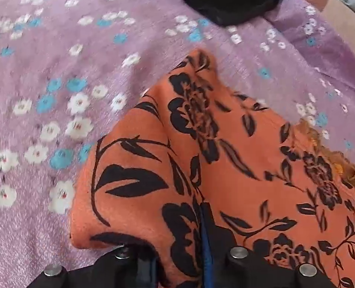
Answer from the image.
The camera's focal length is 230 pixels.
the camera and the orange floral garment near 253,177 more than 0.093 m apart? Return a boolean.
true
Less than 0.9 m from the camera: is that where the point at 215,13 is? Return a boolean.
true
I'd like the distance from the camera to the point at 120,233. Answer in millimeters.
82 mm
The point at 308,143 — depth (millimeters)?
244 mm
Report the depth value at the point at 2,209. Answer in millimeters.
124 mm
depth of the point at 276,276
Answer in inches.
2.5 in
